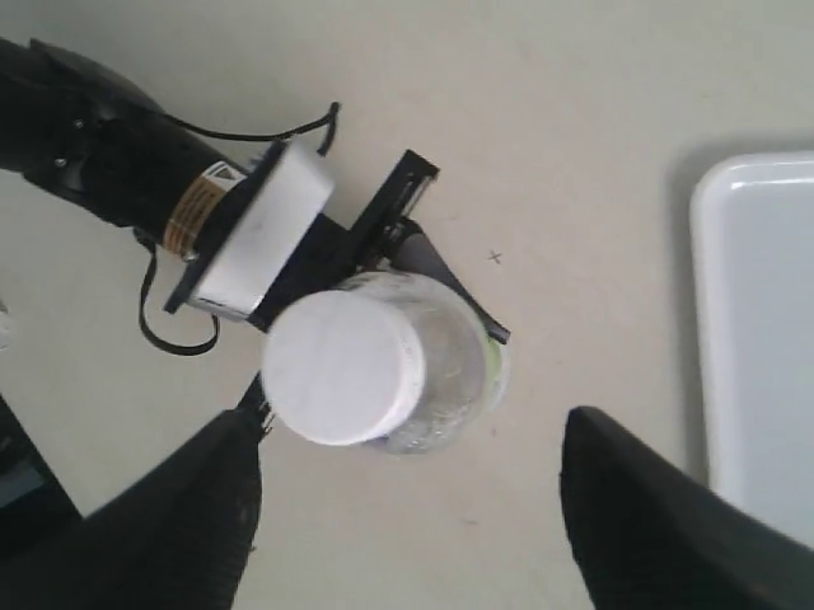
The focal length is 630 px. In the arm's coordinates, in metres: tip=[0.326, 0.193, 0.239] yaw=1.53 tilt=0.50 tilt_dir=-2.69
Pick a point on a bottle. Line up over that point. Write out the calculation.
Bottle: at (383, 361)
Going straight down, the gripper lands at: (474, 403)
Gap right in the image ≈ -0.015 m
Gap up in the image ≈ 0.016 m
Image right, in the arm's axes = (cos(yaw), sin(yaw)) = (cos(1.53), sin(1.53)) = (0.041, 0.999)
Image up, in the arm's axes = (-sin(yaw), cos(yaw)) = (-0.999, 0.041)
Move = gap right × image right + gap up × image up = -0.015 × (0.041, 0.999) + 0.016 × (-0.999, 0.041) = (-0.017, -0.014) m
Target = tip + move = (0.326, 0.193) + (-0.017, -0.014) = (0.309, 0.179) m
Distance to move = √((-0.017)² + (-0.014)²) = 0.022 m
Lined up already (within 0.02 m)? 0.022 ≥ 0.02, so no
